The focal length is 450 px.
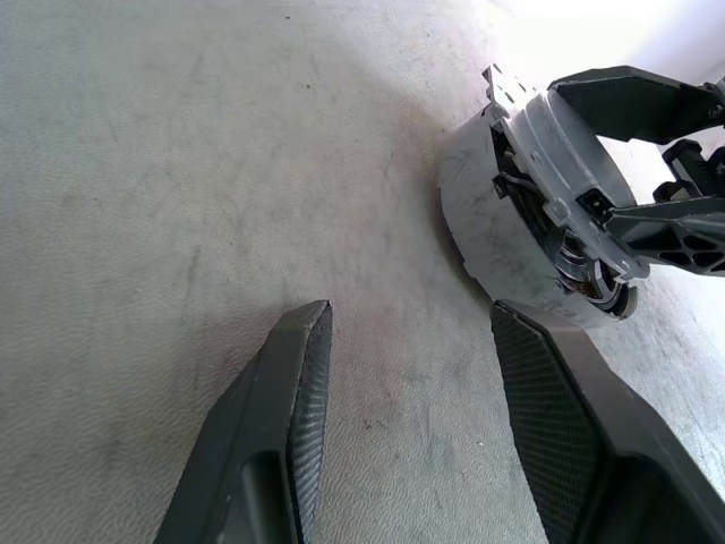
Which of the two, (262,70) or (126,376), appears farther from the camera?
(262,70)

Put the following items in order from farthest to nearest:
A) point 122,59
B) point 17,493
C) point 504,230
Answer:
point 504,230, point 122,59, point 17,493

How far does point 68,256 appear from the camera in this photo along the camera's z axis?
0.09 meters

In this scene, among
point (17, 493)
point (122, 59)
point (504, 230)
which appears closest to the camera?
point (17, 493)

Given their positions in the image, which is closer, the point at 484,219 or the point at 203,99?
the point at 203,99

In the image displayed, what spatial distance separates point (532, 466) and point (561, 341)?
0.92 inches

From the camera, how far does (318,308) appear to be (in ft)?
0.35

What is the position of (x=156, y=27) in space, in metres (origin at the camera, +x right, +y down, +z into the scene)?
(-0.058, -0.069, 0.122)

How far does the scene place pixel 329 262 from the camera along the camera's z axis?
0.12 m

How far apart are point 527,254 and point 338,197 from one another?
6.0 cm

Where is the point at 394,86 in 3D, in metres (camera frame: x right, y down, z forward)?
(0.012, -0.079, 0.187)

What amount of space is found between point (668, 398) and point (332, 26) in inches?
8.99

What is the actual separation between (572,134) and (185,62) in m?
0.12

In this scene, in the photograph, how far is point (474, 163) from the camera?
0.481 feet

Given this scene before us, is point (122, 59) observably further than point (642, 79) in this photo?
No

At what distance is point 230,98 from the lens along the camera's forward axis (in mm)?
127

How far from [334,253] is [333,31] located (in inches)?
4.23

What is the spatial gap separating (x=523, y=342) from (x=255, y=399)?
0.05 metres

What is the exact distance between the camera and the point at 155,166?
0.10 m

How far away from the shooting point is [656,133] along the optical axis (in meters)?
0.17

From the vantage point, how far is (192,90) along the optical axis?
0.392ft

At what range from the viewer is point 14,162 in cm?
8.9

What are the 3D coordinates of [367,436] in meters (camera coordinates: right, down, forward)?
(0.001, 0.038, 0.104)
